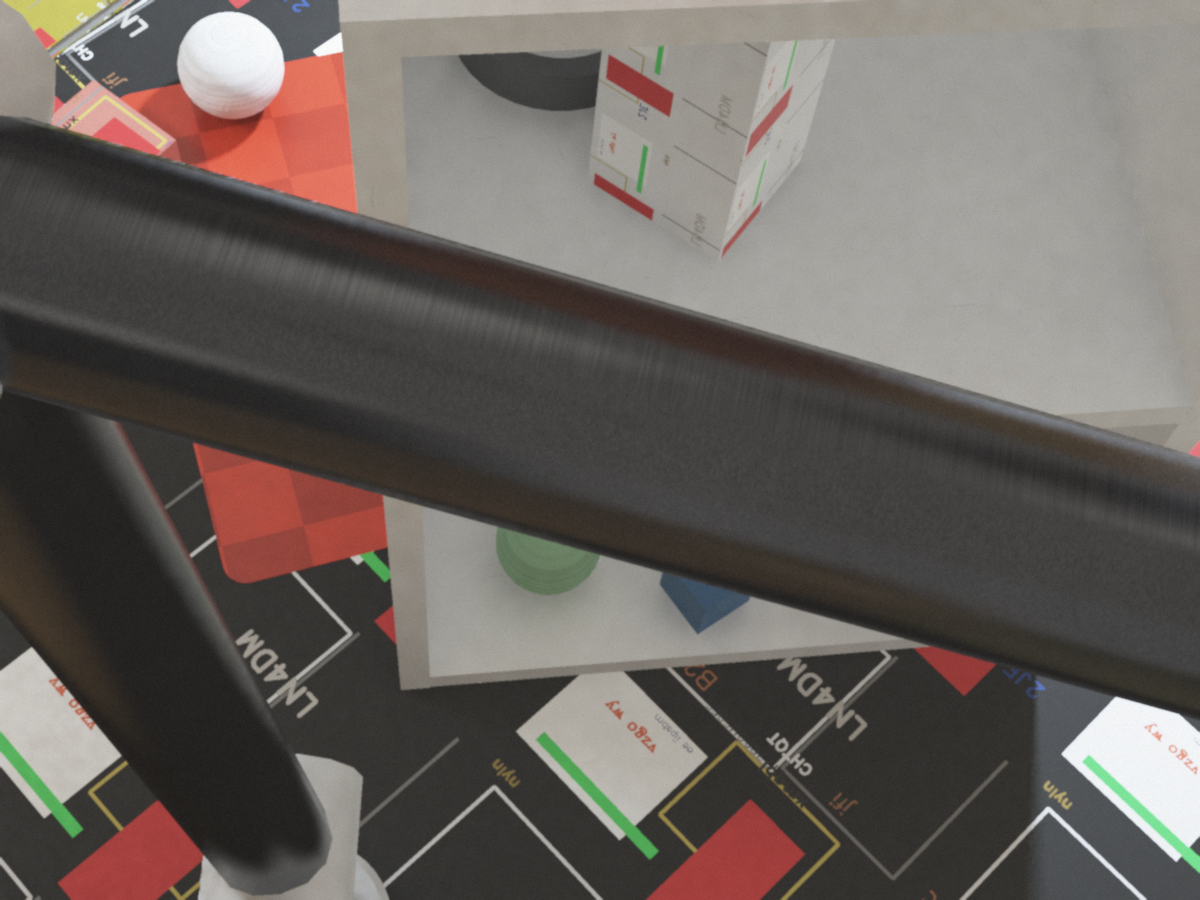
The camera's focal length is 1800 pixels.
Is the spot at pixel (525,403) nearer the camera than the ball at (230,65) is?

Yes

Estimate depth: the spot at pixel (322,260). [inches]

12.2 inches

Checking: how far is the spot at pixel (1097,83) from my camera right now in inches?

32.4 inches

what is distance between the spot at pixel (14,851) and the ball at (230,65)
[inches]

18.4 inches

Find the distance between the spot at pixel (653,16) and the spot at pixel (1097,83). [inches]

15.8 inches

